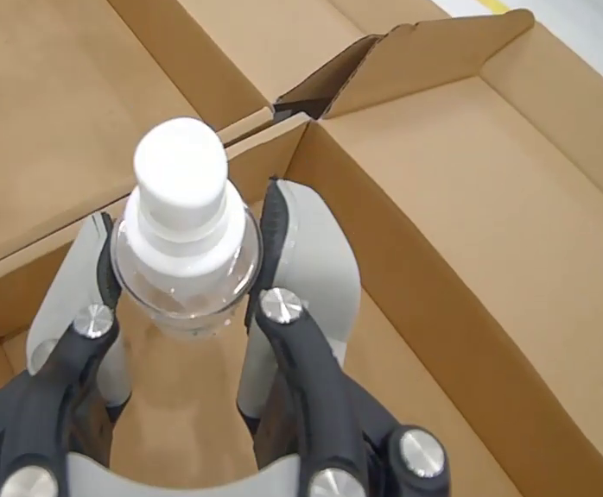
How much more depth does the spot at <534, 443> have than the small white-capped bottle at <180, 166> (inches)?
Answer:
6.2
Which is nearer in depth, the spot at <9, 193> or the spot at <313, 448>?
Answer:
spot at <313, 448>
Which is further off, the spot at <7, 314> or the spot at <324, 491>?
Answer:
spot at <7, 314>
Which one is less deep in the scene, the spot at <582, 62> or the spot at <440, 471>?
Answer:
spot at <440, 471>
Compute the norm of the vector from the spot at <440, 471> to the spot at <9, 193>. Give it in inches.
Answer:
10.6
